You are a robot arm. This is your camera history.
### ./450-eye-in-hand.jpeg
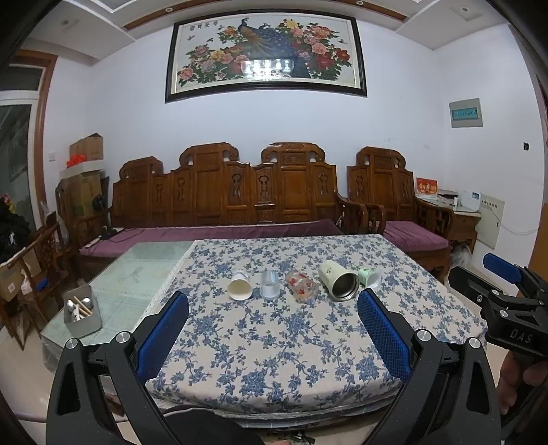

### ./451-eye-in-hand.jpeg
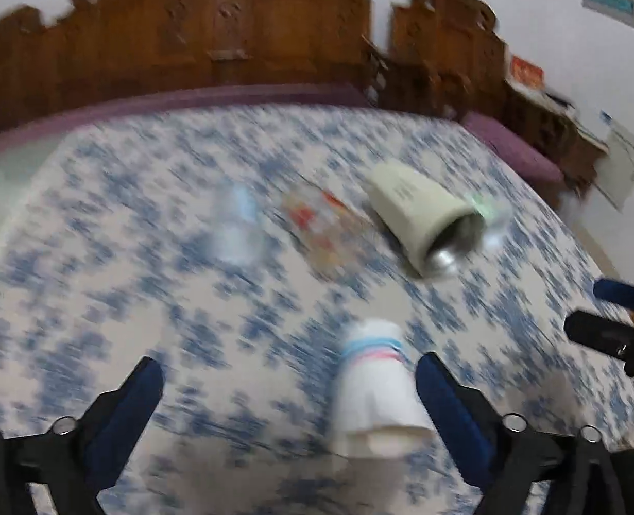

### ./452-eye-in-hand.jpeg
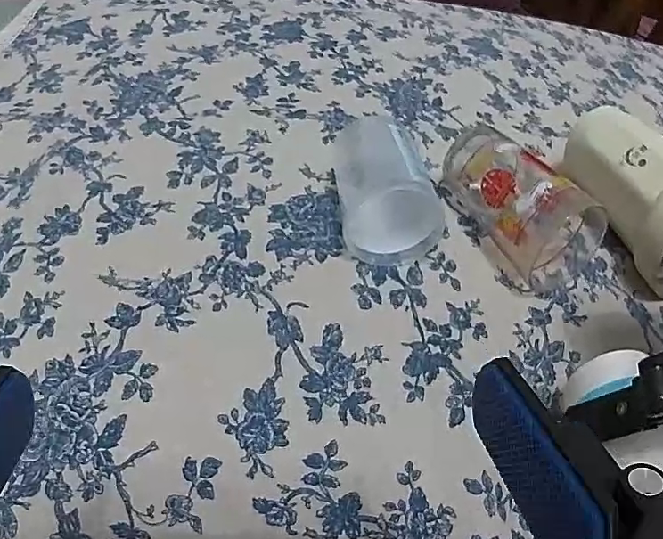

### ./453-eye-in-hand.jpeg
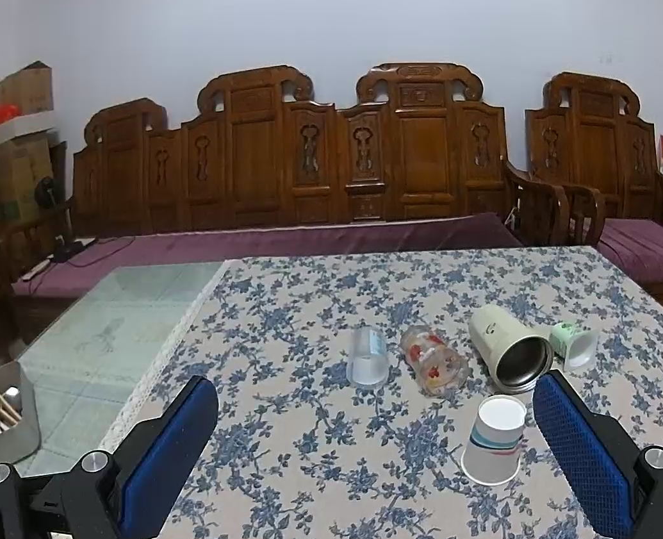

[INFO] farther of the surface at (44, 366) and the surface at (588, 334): The surface at (44, 366).
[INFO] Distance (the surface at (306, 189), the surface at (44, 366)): 121 cm.
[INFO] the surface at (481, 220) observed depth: 145 cm.
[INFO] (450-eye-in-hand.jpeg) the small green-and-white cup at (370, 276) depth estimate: 59 cm.
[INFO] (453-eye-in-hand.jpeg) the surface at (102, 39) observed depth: 152 cm.
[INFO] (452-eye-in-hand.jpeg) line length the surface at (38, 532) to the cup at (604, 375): 26 cm.
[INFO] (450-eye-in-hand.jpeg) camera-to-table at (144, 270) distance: 73 cm.
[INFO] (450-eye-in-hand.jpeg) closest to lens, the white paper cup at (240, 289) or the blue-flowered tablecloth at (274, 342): The blue-flowered tablecloth.
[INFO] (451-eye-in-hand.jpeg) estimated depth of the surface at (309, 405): 22 cm.
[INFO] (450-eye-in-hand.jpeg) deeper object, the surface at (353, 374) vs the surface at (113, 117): The surface at (113, 117).
